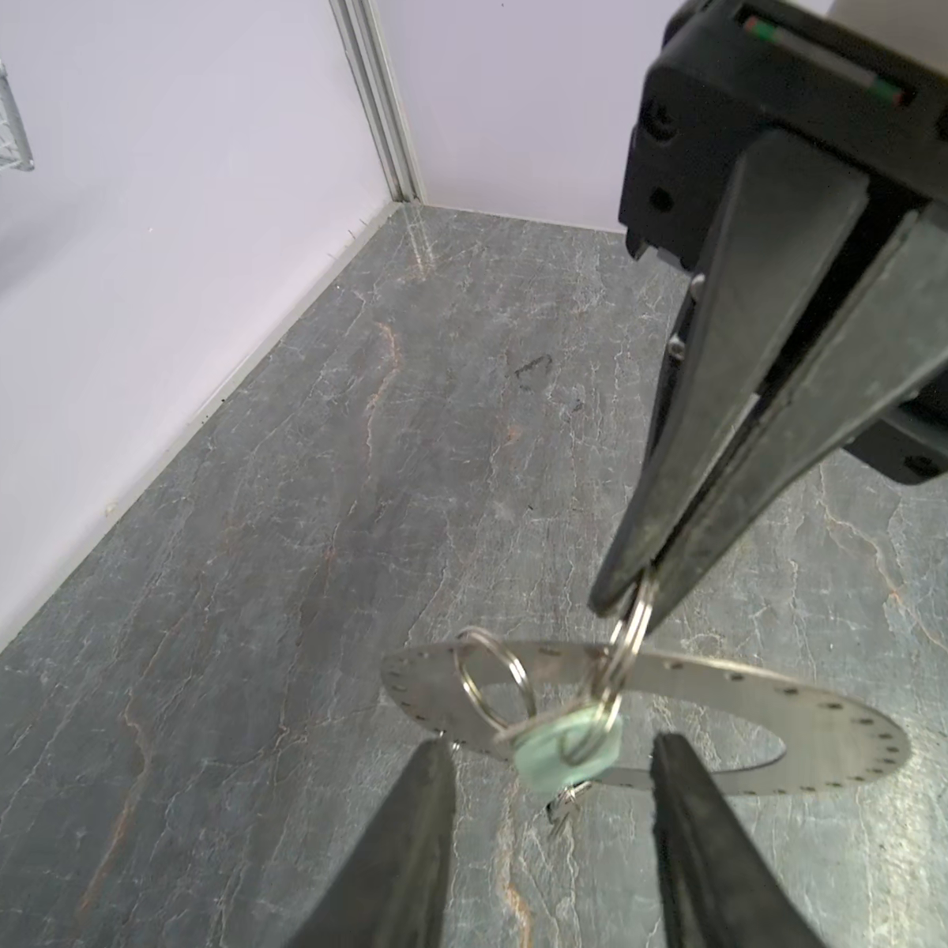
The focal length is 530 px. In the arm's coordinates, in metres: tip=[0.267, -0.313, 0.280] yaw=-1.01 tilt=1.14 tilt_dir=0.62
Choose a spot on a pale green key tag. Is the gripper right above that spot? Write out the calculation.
Pale green key tag: pixel (529, 765)
Going straight down, the gripper lands at: (596, 872)
Offset right in the picture ≈ -0.001 m
Offset up in the picture ≈ -0.001 m
Picture right, in the arm's axes = (cos(yaw), sin(yaw)) = (cos(-1.01), sin(-1.01)) = (0.532, -0.847)
Picture up, in the arm's axes = (-sin(yaw), cos(yaw)) = (0.847, 0.532)
Move = offset right × picture right + offset up × picture up = -0.001 × (0.532, -0.847) + (-0.001) × (0.847, 0.532) = (-0.001, 0.000) m
New position = tip + move = (0.267, -0.313) + (-0.001, 0.000) = (0.266, -0.313) m
Length of the move = √((-0.001)² + 0.000²) = 0.001 m
Lined up (within 0.02 m)? 0.001 < 0.02, so yes
